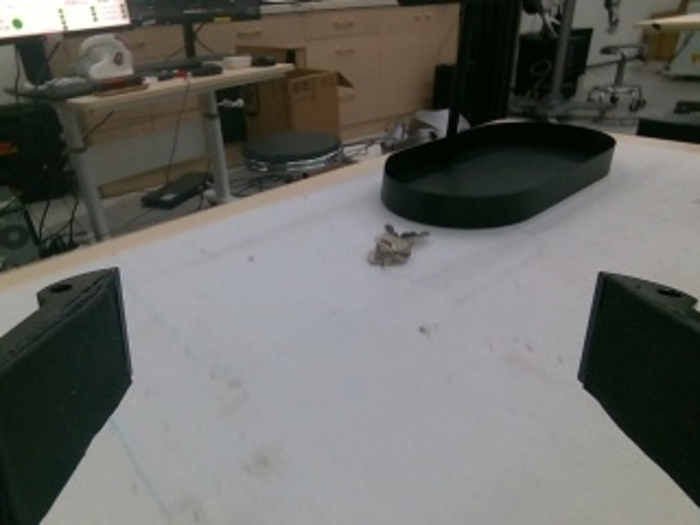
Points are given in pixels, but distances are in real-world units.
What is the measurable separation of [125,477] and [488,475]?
0.509 feet

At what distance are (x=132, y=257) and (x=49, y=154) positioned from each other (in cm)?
240.9

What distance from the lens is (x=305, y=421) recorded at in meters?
0.227

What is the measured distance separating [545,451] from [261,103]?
2315mm

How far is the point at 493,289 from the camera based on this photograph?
1.078ft

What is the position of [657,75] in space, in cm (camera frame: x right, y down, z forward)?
(280.9, -172.0, 461.0)

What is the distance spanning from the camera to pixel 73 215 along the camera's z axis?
2202mm

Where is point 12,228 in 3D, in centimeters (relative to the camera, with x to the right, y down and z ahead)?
(-105.3, -10.6, 138.2)

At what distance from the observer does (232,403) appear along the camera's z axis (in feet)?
0.780

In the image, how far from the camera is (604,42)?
424.9 cm

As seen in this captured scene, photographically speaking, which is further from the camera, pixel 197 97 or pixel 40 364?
pixel 197 97

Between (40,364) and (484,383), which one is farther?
(484,383)

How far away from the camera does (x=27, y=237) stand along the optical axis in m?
1.421

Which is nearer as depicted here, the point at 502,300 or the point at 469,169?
the point at 502,300

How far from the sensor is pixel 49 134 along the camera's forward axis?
2.256m

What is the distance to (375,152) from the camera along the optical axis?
9.149ft

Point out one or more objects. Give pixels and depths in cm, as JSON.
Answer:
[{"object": "tray", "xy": [497, 169], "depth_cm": 55.0}, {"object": "keys", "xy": [392, 243], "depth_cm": 38.2}]

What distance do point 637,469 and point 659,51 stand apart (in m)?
5.553
